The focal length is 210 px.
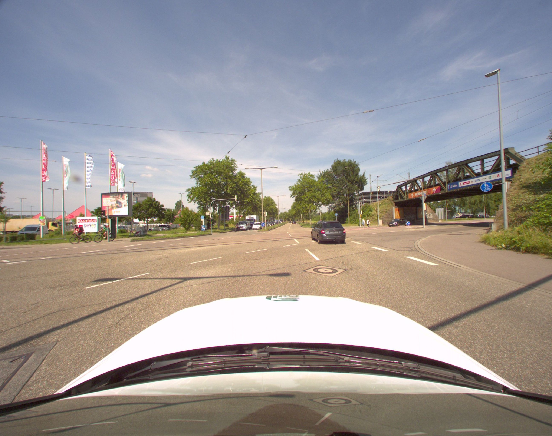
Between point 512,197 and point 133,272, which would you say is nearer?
point 133,272

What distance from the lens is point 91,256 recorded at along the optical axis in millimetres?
10199

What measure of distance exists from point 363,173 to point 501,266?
54.4 m

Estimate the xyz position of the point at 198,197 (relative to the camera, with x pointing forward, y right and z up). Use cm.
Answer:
(3516, -1392, 323)

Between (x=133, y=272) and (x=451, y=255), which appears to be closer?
(x=133, y=272)

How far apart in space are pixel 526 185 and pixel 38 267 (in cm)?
2888

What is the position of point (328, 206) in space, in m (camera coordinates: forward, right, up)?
(54.18, 12.77, 2.57)

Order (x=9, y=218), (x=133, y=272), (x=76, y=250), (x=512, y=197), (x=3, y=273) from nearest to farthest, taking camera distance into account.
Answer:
(x=133, y=272) → (x=3, y=273) → (x=76, y=250) → (x=512, y=197) → (x=9, y=218)

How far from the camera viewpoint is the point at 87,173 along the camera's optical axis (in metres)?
29.5

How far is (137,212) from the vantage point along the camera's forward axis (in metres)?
40.3

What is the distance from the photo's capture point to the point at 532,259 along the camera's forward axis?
21.9 ft

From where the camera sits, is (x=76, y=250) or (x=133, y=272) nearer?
(x=133, y=272)

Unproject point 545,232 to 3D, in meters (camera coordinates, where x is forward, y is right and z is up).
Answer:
(7.37, 9.47, -0.56)

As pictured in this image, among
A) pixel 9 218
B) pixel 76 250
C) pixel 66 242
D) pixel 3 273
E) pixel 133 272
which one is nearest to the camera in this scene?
pixel 133 272

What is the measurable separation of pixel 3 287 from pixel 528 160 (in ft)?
106

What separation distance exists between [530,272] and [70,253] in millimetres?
19292

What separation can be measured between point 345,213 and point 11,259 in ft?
179

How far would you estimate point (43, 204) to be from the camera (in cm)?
2504

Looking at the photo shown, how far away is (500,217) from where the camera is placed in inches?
569

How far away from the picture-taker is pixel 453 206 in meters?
70.6

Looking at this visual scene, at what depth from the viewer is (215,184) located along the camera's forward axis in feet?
119

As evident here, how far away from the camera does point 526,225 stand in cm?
802

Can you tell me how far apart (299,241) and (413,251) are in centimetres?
705
